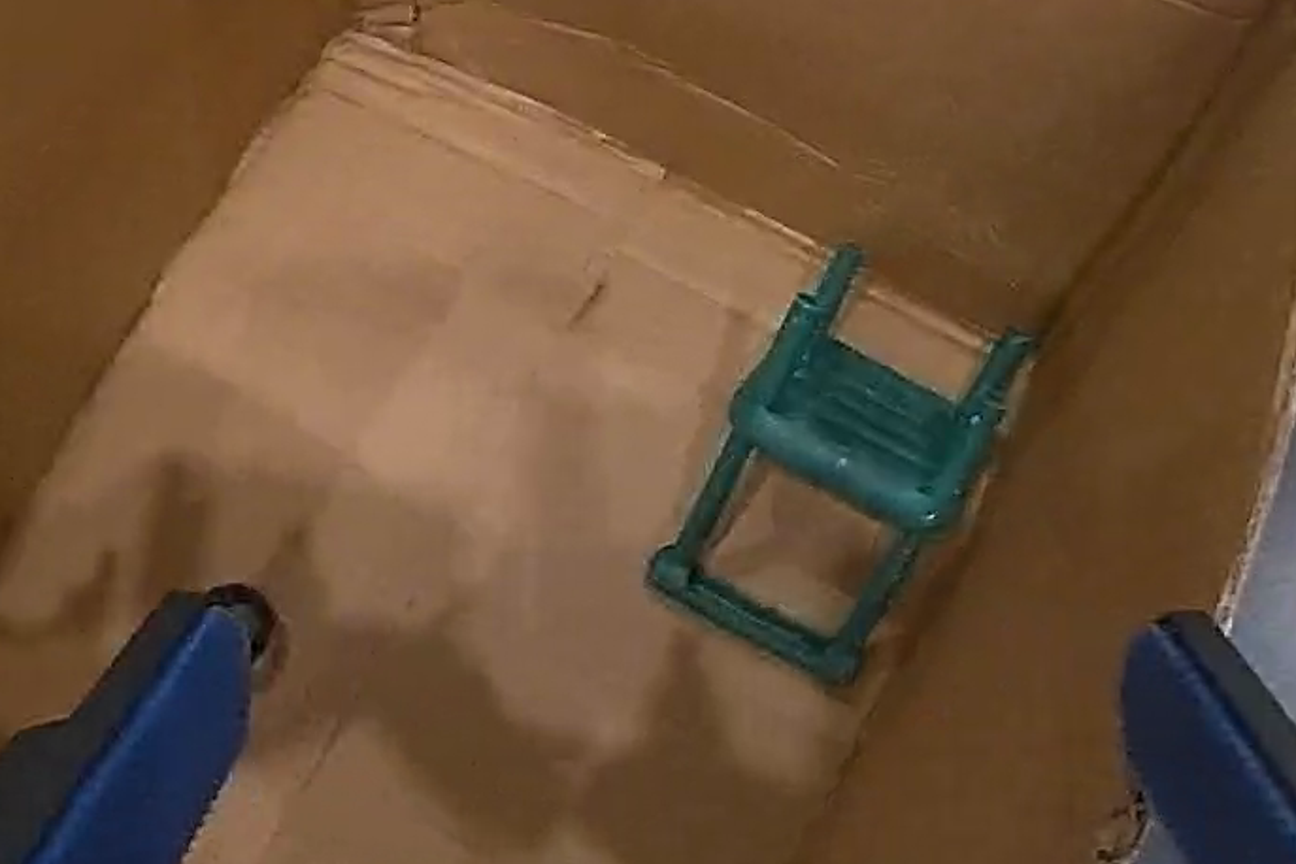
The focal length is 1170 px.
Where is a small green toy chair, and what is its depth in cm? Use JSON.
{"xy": [846, 480], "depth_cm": 28.7}
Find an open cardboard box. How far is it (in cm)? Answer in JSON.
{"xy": [1223, 310], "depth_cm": 16.4}
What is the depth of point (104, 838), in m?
0.080
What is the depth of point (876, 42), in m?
0.273
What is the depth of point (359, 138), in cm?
38.4
